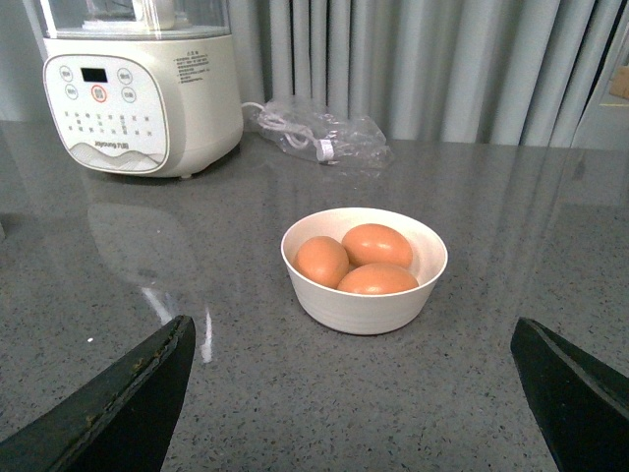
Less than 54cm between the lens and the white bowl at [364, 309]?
Yes
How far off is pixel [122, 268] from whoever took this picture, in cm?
34.1cm
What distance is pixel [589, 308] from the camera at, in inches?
11.7in
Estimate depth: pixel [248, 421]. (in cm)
21.5cm
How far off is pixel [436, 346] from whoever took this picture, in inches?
10.3in
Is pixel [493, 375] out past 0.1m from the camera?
Yes
